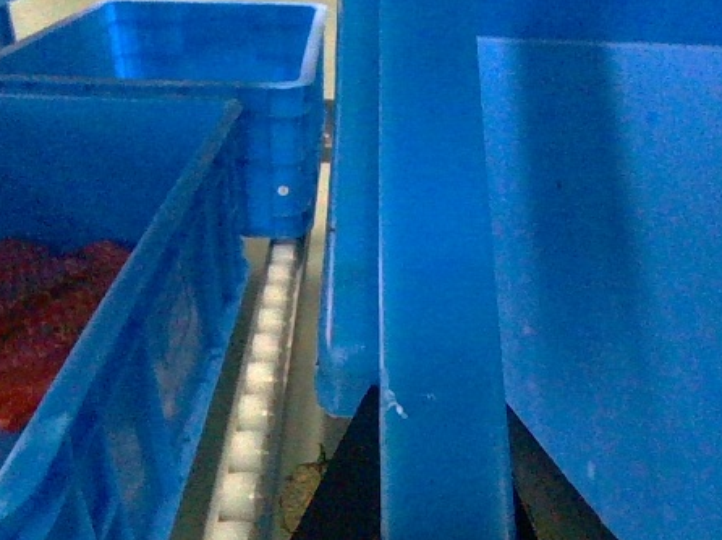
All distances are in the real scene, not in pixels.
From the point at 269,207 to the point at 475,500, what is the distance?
561 mm

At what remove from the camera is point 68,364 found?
0.259m

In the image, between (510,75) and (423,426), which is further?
(510,75)

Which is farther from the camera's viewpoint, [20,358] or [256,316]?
[256,316]

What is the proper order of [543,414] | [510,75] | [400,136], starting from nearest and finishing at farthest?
[400,136], [543,414], [510,75]

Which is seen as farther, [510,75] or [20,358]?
[20,358]

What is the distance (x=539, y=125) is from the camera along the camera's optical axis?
0.989ft

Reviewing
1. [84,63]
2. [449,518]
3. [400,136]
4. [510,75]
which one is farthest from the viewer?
[84,63]

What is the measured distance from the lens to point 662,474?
0.235 m

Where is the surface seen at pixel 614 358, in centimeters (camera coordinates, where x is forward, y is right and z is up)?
(25.3, 9.9, -3.4)

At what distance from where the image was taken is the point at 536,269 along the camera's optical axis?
0.271 m

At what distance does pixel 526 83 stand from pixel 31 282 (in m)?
0.423

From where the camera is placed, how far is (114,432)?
0.288m

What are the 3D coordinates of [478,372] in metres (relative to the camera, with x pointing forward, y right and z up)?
(0.078, 0.014, -0.012)

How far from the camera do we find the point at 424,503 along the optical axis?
0.071 metres

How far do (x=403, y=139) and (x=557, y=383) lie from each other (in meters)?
0.178

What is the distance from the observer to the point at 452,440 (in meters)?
0.074

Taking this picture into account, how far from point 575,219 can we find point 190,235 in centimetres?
23.4

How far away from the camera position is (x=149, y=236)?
0.349 meters

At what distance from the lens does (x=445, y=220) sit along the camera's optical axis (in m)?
0.086

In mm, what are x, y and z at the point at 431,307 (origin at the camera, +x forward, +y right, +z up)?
(81, 9, -5)
